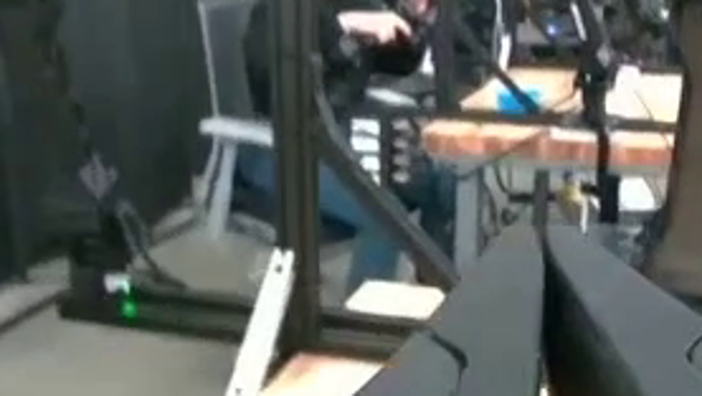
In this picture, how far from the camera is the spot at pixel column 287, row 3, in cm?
about 76.0 cm
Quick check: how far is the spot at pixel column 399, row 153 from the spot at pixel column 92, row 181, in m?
about 1.160 m
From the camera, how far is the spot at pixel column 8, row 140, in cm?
about 309.7 cm
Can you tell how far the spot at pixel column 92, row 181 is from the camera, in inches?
about 34.7 in
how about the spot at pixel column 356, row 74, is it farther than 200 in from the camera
no
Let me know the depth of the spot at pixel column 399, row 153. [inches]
about 77.7 in
